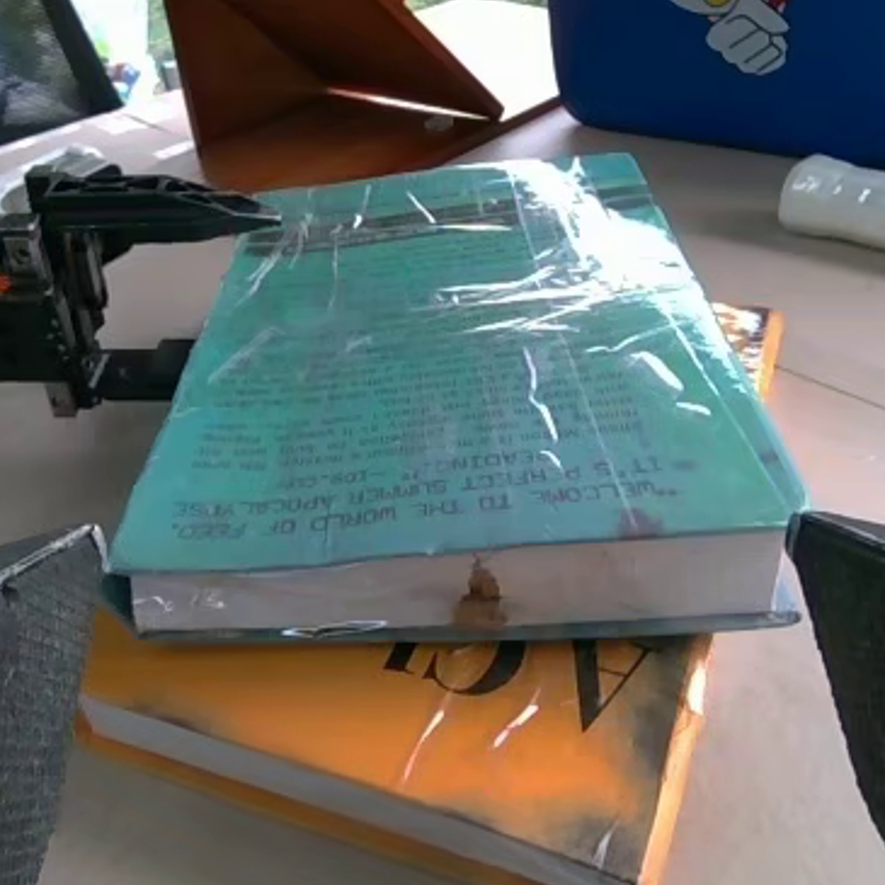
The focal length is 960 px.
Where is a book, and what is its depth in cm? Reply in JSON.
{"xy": [466, 415], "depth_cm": 24.2}
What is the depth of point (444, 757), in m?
0.20
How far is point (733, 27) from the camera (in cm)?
45.1
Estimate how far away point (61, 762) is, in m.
0.09
